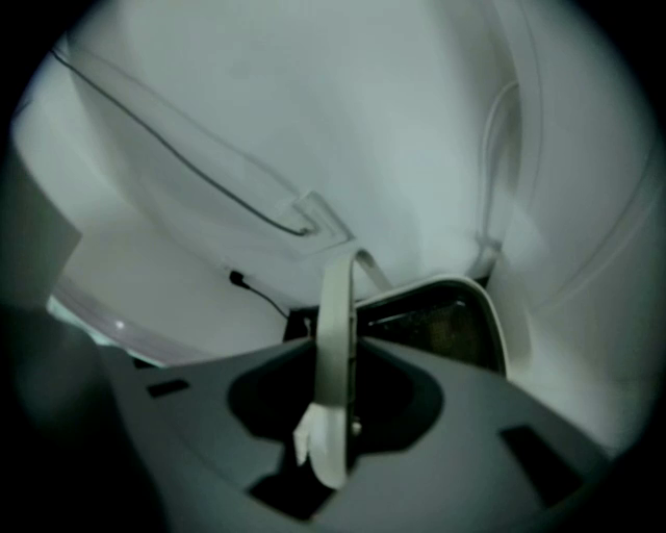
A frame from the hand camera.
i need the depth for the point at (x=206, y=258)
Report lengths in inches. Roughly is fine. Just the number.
13
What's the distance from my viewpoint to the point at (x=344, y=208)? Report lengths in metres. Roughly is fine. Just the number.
0.18
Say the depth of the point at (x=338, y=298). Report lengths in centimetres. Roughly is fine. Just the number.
10
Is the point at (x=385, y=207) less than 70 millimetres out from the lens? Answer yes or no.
no
